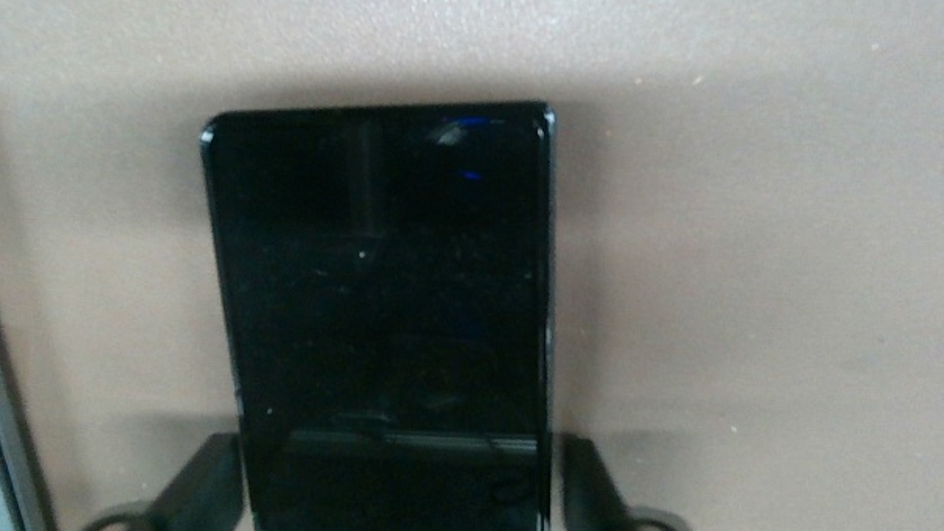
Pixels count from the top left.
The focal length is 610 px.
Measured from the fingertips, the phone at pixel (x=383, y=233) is 0.076 m away.
